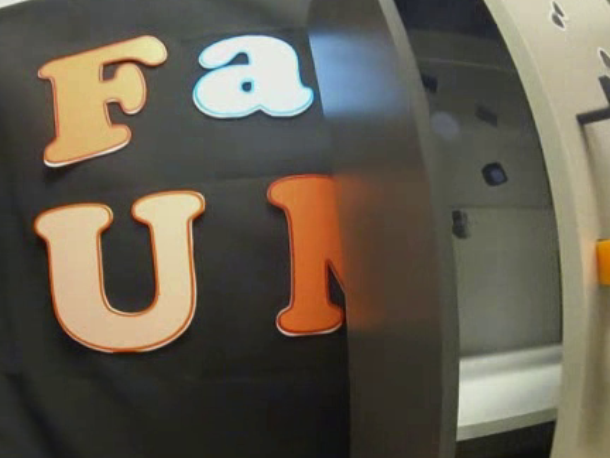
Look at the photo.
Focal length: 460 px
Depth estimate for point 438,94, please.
71.6 centimeters.

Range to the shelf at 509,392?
41.2 centimeters.

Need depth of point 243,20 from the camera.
93.2 centimeters.

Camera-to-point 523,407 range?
35.6 centimeters.

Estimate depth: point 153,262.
79.1 centimeters.

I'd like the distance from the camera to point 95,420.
72.5 centimeters.

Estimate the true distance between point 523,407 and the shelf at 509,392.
5.7 centimeters.

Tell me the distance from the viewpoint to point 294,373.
78.0 centimeters.

